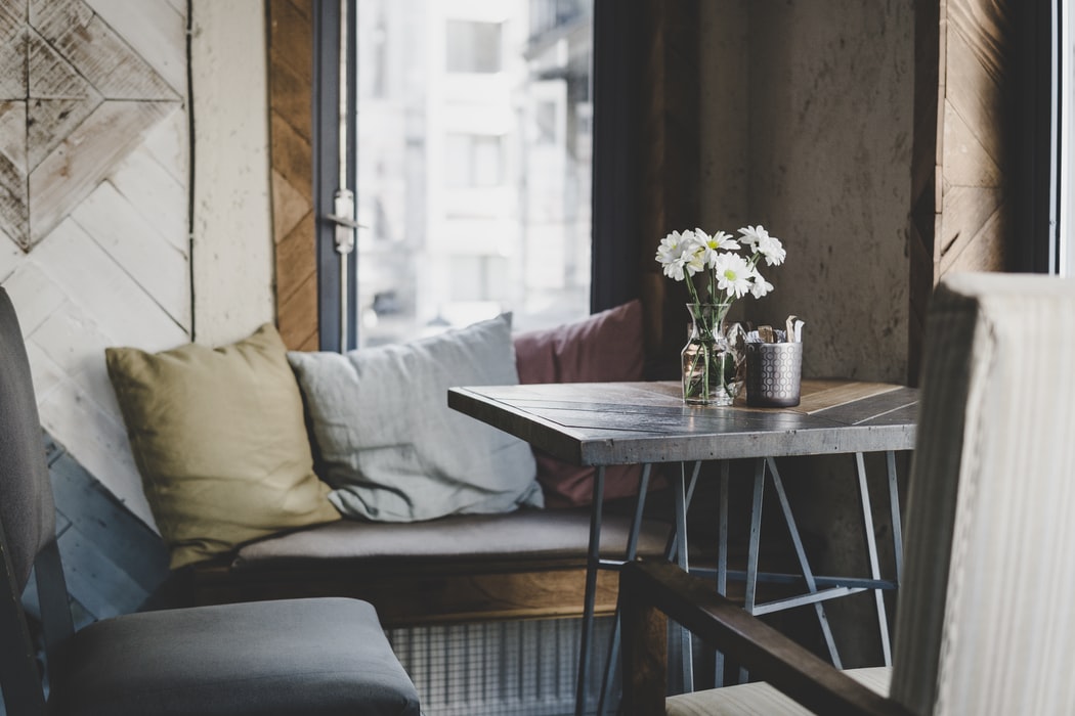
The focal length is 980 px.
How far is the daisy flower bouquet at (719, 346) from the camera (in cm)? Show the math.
Opposite edges: (721, 230), (721, 405)
Actual span ≈ 30.6 cm
Span in the image = 405 - 230 = 175 px
Depth = focal length · actual span / span in the image = 980 · 30.6 / 175 = 171.4 cm
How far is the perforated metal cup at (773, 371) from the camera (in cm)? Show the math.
Opposite edges: (773, 343), (773, 408)
Actual span ≈ 11.1 cm
Span in the image = 408 - 343 = 65 px
Depth = focal length · actual span / span in the image = 980 · 11.1 / 65 = 167.4 cm
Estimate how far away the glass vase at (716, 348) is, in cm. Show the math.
Opposite edges: (714, 303), (711, 406)
Actual span ≈ 18.0 cm
Span in the image = √((714 - 711)² + (406 - 303)²) = 103 px
Depth = focal length · actual span / span in the image = 980 · 18.0 / 103 = 171.3 cm
